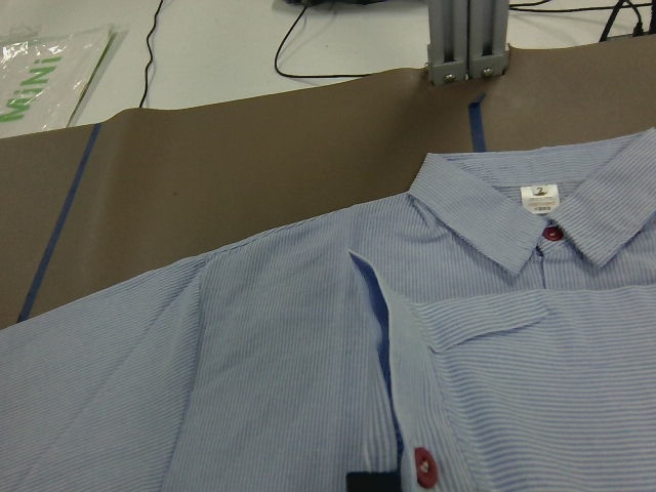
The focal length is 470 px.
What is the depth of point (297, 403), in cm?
31.4
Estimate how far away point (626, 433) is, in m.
0.26
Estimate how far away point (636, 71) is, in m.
0.39
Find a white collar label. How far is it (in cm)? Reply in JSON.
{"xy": [540, 195], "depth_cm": 35.5}
